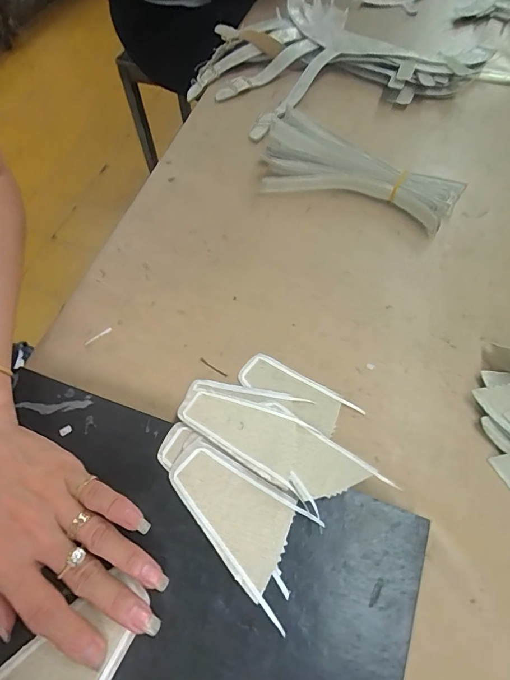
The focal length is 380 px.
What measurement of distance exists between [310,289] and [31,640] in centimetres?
30.8

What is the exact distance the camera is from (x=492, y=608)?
0.761ft

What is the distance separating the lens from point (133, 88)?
0.969 m

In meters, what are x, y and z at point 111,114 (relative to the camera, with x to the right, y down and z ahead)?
(-0.587, -0.921, 1.568)

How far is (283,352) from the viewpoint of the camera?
32.0cm

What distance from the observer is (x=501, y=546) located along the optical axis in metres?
0.247

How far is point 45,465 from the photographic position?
229mm

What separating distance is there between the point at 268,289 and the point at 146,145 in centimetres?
93.6

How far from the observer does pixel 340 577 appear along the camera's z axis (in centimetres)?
22.5

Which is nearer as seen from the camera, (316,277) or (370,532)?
(370,532)

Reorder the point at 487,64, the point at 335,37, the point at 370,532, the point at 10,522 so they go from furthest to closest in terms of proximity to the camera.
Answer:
1. the point at 335,37
2. the point at 487,64
3. the point at 370,532
4. the point at 10,522

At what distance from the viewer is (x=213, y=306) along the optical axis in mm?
344

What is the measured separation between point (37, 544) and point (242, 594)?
11.6cm

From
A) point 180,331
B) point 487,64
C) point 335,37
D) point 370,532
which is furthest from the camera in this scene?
point 335,37

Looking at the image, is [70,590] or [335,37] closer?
[70,590]

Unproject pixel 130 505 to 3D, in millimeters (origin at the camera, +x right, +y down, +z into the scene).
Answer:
(-72, 96, 222)

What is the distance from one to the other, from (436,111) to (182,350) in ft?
1.304

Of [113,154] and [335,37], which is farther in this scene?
[113,154]

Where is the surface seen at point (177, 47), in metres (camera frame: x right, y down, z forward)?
(-0.161, -0.605, 0.795)

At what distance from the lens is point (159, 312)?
344mm

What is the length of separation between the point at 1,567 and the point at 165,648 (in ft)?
0.321

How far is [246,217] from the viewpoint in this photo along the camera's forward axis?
1.290 ft

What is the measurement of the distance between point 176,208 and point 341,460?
0.296 m
